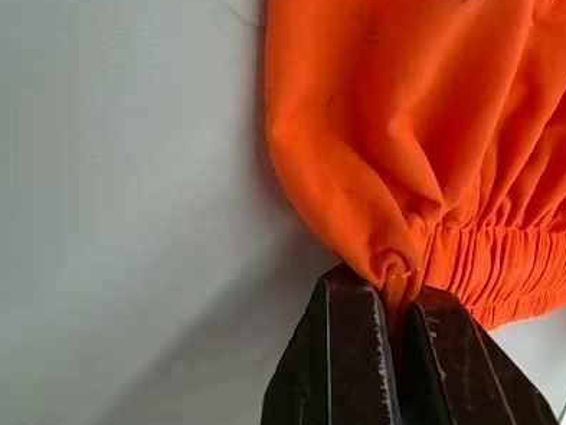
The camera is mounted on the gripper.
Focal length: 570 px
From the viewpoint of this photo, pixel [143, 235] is 8.1 centimetres away.
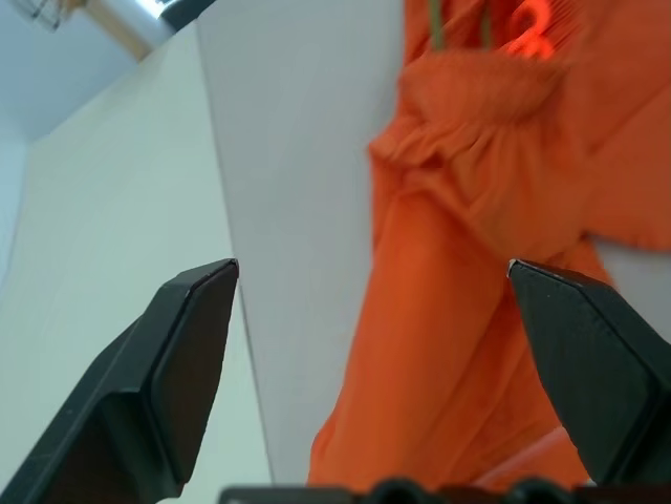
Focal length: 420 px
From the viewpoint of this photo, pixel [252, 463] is 29.2 centimetres away.
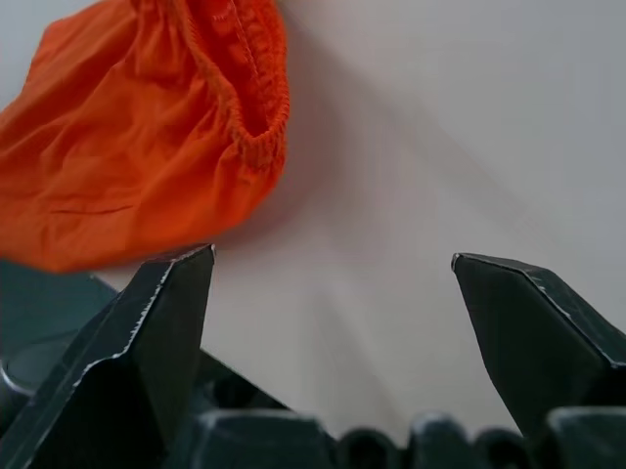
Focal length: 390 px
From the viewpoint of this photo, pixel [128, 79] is 24.2 centimetres away.
